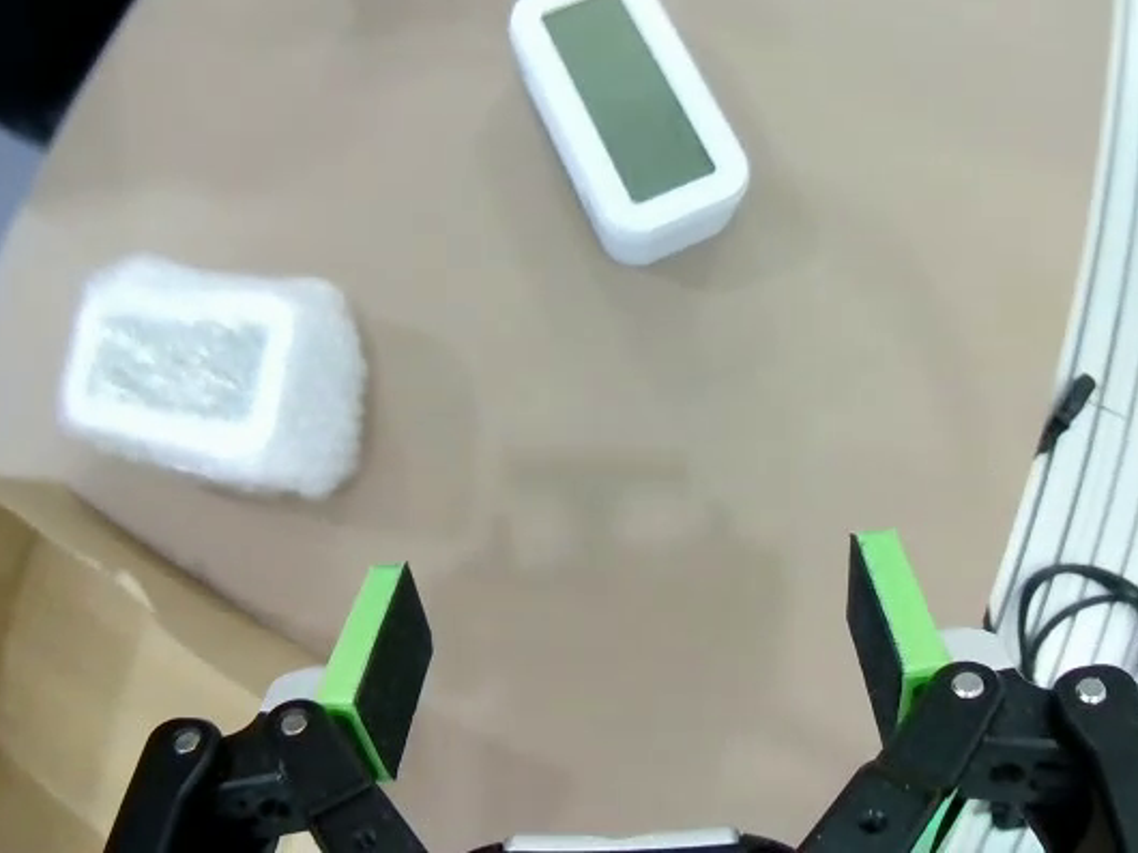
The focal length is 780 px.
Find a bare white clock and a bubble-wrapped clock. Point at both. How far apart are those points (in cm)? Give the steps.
Bare white clock: at (632, 108), depth ≈ 33.7 cm
Bubble-wrapped clock: at (209, 377), depth ≈ 29.5 cm
Offset in the image plane ≈ 21.4 cm
Depth offset = 33.7 − 29.5 = 4.2 cm
Distance = √(offset in the image plane² + depth offset²) = √(21.4² + 4.2²) = 21.8 cm
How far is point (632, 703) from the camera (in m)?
0.333
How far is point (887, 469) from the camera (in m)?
0.352
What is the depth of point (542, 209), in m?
0.377
